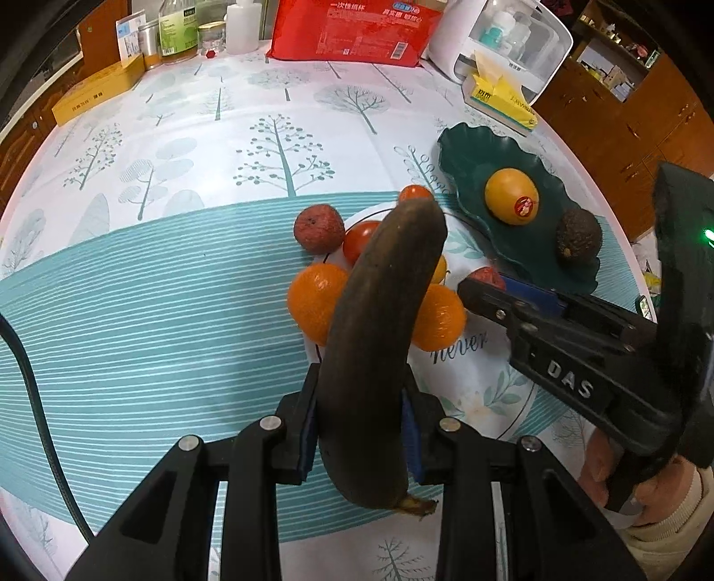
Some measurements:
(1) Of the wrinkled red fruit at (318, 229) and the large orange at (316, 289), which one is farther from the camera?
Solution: the wrinkled red fruit
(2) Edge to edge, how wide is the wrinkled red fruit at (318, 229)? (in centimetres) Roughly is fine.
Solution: approximately 3 centimetres
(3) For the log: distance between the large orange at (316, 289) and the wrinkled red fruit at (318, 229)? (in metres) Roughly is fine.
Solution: approximately 0.04 metres
